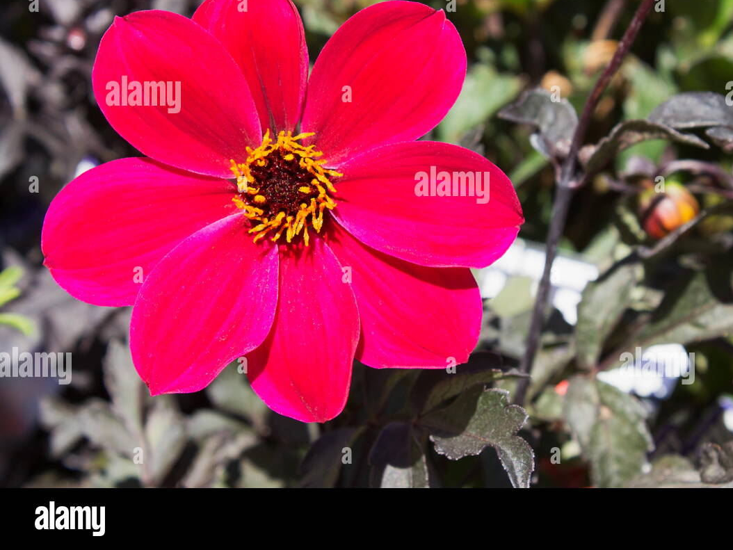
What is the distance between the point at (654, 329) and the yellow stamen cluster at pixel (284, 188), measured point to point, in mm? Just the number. 102
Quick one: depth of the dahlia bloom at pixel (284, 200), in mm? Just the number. 260
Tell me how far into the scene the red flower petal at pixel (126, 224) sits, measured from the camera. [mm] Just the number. 249
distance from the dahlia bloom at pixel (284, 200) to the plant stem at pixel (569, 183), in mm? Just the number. 63
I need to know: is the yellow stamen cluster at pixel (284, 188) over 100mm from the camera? Yes
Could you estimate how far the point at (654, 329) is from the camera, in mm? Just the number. 300
